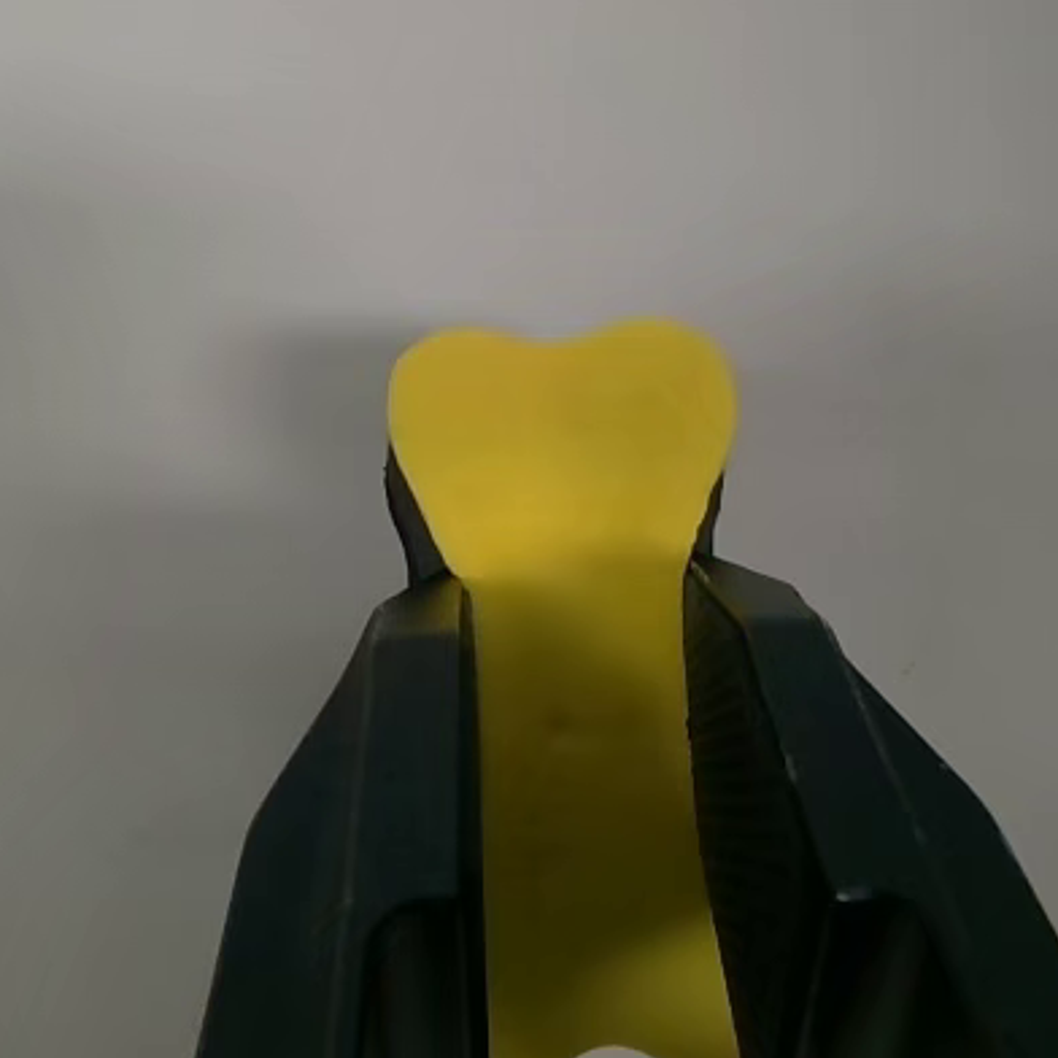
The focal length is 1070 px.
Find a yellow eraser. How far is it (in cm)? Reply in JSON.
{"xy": [565, 538], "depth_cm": 9.7}
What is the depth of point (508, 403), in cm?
10.3
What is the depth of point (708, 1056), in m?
0.086
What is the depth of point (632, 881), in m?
0.089
